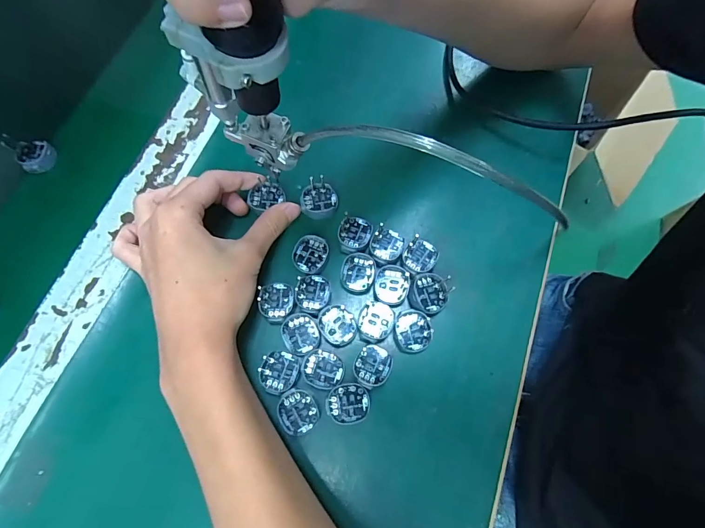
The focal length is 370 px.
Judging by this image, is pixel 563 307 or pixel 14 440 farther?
pixel 563 307

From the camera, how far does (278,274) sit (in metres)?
0.274

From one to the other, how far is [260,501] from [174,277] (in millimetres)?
131

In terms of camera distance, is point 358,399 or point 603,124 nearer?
point 358,399

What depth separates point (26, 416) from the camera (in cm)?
24.7

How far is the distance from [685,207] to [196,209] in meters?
1.368

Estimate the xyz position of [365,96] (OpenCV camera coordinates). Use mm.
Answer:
(12, -154, 342)

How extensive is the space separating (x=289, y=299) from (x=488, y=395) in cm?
15.1

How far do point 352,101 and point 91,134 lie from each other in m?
0.238

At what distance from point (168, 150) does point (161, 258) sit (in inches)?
5.38

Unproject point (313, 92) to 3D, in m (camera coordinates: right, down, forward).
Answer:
(-0.035, -0.153, 0.331)

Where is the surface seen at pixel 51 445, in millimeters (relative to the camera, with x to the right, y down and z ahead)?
(-192, 116, 237)

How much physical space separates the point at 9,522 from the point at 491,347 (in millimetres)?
322

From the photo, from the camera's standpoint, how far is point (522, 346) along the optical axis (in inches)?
10.35

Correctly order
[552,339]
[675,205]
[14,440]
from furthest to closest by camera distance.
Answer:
[675,205] > [552,339] > [14,440]

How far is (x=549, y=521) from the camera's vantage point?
367 millimetres

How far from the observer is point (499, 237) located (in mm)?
286

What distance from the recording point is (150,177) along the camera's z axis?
12.14 inches

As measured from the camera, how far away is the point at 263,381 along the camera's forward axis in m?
0.246

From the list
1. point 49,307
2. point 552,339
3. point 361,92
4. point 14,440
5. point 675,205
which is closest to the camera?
point 14,440

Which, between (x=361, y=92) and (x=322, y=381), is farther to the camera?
(x=361, y=92)

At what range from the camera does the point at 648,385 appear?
0.244 m

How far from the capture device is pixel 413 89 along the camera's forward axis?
0.349 m
